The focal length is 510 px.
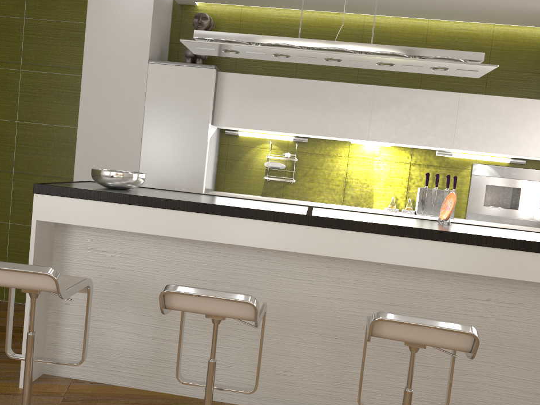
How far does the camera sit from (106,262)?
290 centimetres

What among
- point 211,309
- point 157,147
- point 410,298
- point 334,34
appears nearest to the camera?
point 211,309

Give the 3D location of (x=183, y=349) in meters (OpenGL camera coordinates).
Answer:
(-0.49, -0.84, -2.89)

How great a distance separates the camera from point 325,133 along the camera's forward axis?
3999mm

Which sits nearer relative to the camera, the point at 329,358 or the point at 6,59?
the point at 329,358

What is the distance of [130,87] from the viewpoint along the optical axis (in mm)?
3985

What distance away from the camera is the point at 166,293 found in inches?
78.3

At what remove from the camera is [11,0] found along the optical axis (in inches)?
159

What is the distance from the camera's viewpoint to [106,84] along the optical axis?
401 cm

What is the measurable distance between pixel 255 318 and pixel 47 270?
0.87 meters

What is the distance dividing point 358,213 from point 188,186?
4.96 ft

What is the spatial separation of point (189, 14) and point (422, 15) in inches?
76.4

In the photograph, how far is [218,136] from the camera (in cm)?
433

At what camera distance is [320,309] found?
2.80 meters

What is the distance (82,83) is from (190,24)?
42.0 inches

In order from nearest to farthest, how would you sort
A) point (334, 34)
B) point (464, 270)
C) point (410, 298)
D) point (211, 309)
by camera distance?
point (211, 309) < point (464, 270) < point (410, 298) < point (334, 34)

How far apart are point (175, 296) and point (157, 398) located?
3.66 feet

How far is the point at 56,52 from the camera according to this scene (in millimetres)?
4025

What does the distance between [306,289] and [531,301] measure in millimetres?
1176

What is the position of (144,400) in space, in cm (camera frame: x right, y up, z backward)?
(-69, -109, -280)

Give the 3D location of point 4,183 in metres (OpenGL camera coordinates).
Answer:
(-2.18, 0.15, -4.14)

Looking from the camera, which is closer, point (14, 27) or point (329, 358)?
point (329, 358)

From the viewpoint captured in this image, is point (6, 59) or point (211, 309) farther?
point (6, 59)
